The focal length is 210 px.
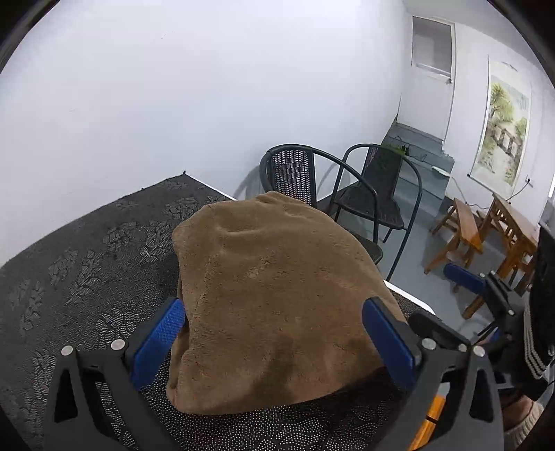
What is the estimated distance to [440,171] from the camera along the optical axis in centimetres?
211.3

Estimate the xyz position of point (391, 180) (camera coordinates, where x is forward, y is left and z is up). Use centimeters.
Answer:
(143.8, -89.9, 39.2)

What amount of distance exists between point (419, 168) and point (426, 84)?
4.546 feet

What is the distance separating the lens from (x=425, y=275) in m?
1.417

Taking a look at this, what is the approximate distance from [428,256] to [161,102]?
7.284ft

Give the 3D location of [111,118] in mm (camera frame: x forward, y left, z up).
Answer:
(393, 466, 319)

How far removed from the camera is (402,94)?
217.9cm

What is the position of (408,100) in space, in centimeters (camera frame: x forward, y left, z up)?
(218.3, -194.6, 190.7)

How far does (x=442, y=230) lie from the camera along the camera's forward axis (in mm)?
1957

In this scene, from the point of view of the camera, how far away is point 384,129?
2.107 metres

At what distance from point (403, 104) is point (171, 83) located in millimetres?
3162

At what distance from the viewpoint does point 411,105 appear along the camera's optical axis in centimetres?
219.8

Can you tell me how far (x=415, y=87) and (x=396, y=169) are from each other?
2019 mm

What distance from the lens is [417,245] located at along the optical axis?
173.3 centimetres

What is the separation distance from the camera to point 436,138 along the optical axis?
2238mm

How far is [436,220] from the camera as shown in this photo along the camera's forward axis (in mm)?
2054
